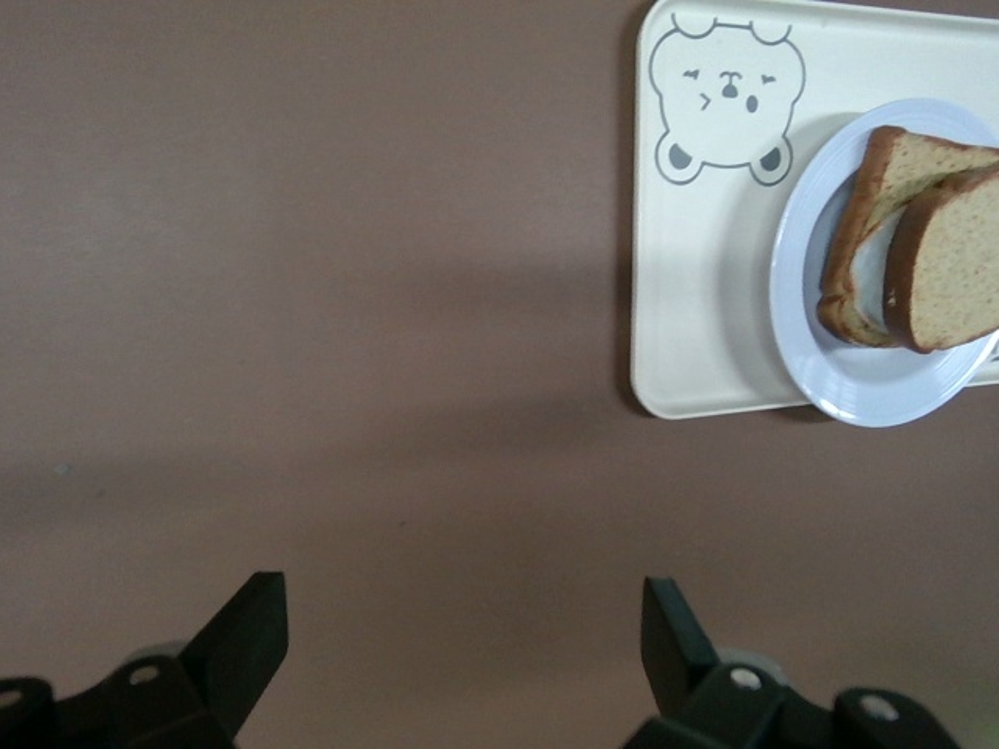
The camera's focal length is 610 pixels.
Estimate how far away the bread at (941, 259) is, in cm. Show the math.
True span ≈ 10.7 cm
Edge pixels: (941, 183), (941, 348)
Span in pixels = 348 − 183 = 165 px
Depth = focal length × true span ÷ span in pixels = 610 × 10.7 ÷ 165 = 39.6 cm
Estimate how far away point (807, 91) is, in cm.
40.7
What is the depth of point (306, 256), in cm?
34.1
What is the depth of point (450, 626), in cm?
41.0
